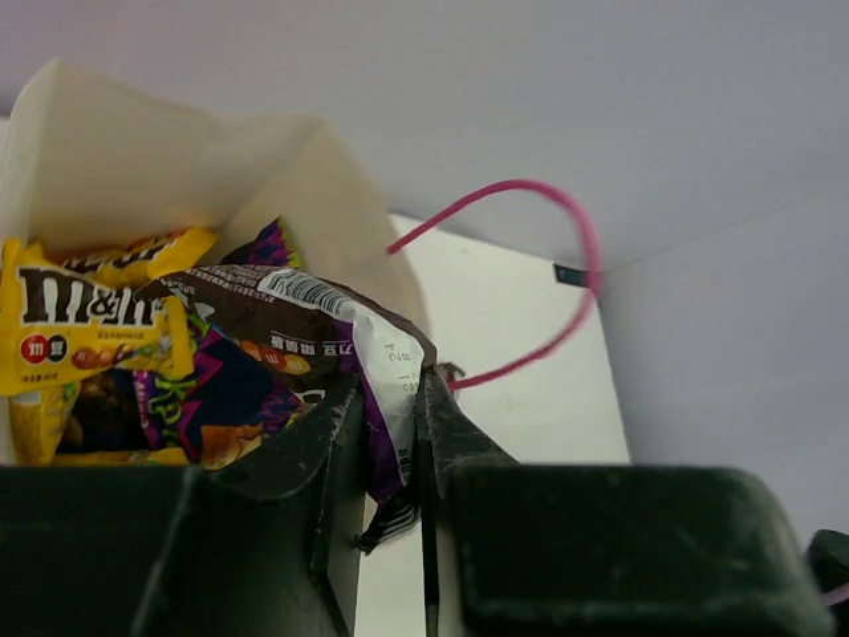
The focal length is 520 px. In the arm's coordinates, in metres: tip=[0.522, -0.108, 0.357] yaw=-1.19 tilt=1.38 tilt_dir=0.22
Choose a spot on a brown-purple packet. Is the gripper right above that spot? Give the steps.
Brown-purple packet: pixel (297, 307)
Spot straight below the gripper: (117, 489)
Offset right in the image ≈ -0.027 m, ignoring height (the point only appears right of the landing spot because of the viewpoint)
Offset up in the image ≈ 0.019 m
Image right, in the arm's axes = (cos(yaw), sin(yaw)) = (cos(-1.19), sin(-1.19)) = (0.372, -0.928)
Image up, in the arm's axes = (-sin(yaw), cos(yaw)) = (0.928, 0.372)
Move = offset right · image right + offset up · image up = -0.027 · (0.372, -0.928) + 0.019 · (0.928, 0.372) = (0.008, 0.032) m
New position = tip + move = (0.522, -0.108) + (0.008, 0.032) = (0.530, -0.076) m
Distance to move = √(0.008² + 0.032²) = 0.033 m
Lined up (within 0.02 m)? 0.033 ≥ 0.02, so no
